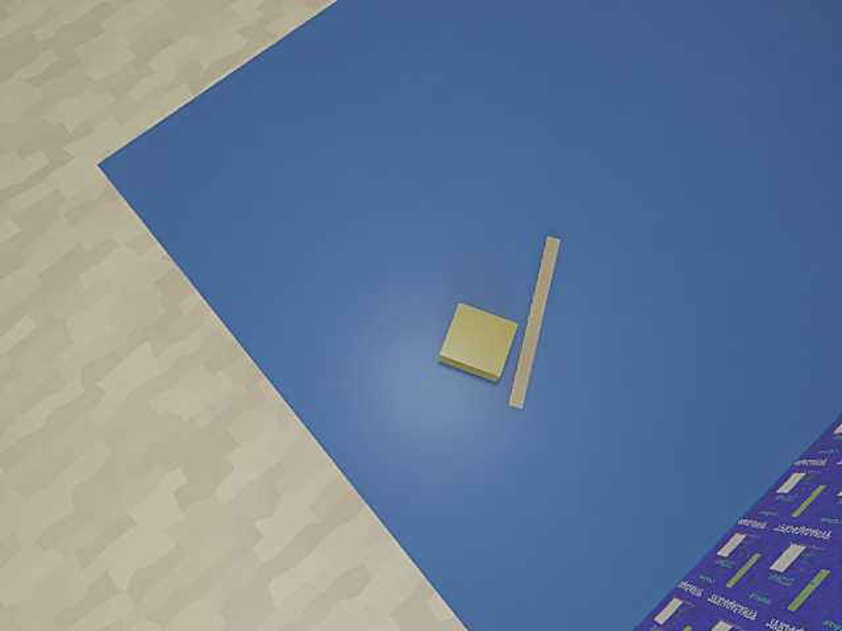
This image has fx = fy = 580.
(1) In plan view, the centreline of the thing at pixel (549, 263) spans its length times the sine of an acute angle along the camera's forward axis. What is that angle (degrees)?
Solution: 75 deg
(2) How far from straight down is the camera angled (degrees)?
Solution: 15 deg
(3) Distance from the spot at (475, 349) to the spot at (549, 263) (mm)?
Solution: 118 mm
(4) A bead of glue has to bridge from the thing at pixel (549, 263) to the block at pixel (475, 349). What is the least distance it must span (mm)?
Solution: 11 mm
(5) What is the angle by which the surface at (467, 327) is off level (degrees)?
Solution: 0 deg
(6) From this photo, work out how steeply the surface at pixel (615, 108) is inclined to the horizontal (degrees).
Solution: 0 deg
